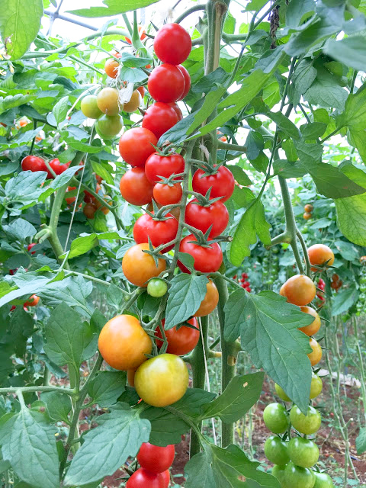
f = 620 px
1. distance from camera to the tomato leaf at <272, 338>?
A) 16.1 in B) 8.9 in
A)
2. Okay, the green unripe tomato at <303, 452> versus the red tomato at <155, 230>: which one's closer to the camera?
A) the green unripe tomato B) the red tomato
B)
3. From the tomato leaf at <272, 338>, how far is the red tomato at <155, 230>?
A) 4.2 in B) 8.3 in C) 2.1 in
A)
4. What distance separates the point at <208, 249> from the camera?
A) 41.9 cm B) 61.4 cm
A)
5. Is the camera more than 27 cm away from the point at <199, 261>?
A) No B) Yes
B)
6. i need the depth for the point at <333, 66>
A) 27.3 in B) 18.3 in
B)
